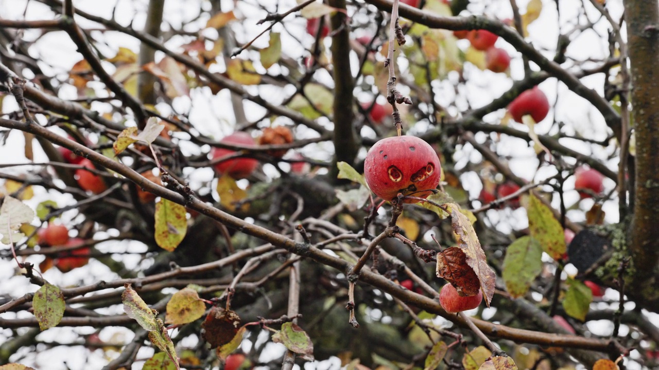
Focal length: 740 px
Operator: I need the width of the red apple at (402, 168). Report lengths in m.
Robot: 0.059
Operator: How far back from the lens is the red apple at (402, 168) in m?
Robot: 0.560
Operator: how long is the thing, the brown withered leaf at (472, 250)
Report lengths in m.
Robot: 0.079
